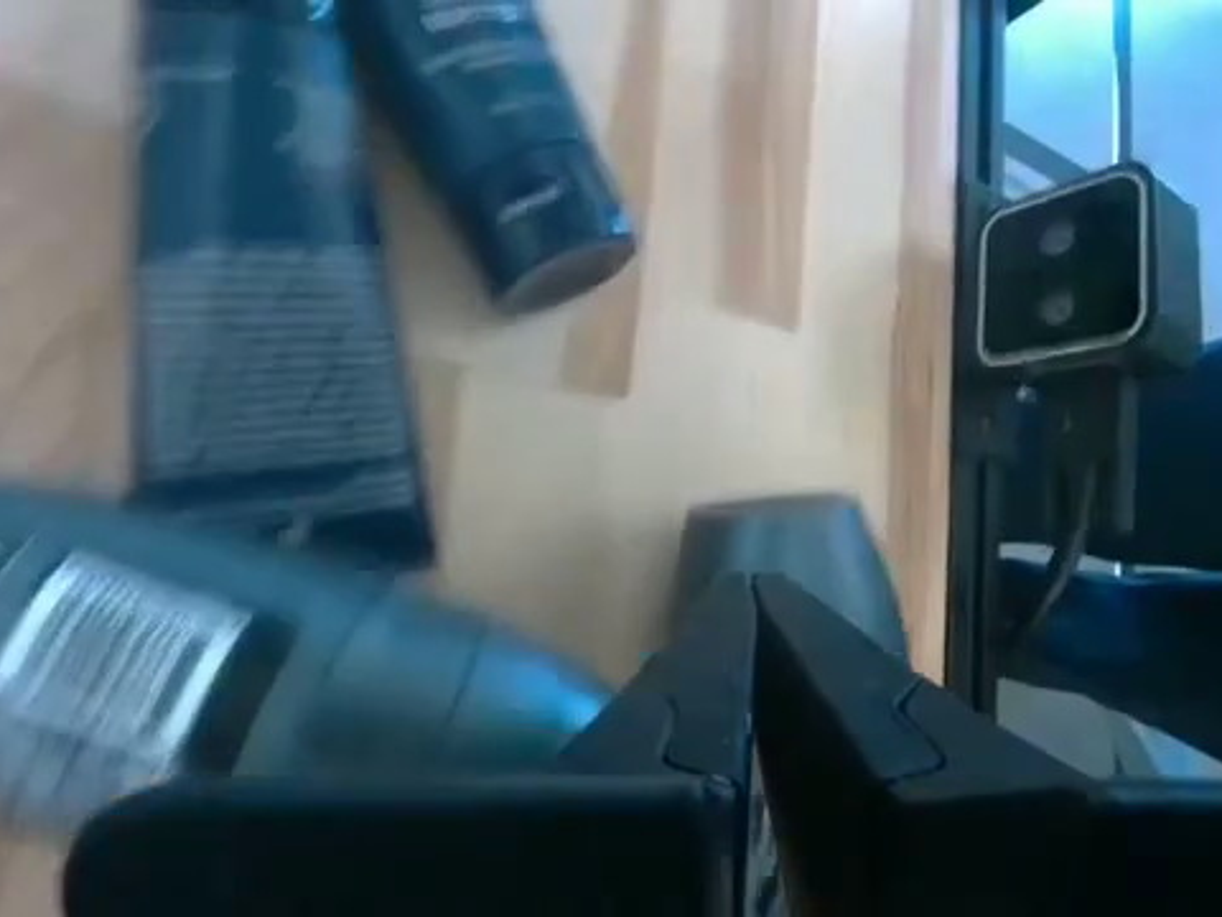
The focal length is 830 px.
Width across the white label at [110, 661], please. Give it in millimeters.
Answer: roughly 23 mm
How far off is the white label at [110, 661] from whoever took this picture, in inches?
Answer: Maybe 3.8 in.
